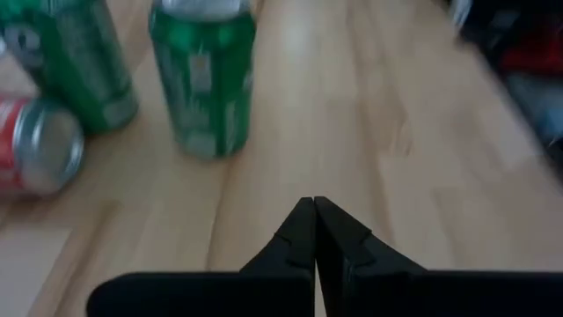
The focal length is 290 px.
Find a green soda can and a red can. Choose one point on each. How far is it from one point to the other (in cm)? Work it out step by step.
Green soda can: at (204, 79), depth ≈ 17.3 cm
Red can: at (36, 154), depth ≈ 17.5 cm
Difference across the image ≈ 11.4 cm
Depth difference = 17.5 − 17.3 = 0.2 cm
Total distance = √(difference across the image² + depth difference²) = √(11.4² + 0.2²) = 11.4 cm
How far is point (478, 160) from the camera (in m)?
0.289
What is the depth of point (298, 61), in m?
0.352
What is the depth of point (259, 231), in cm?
21.1
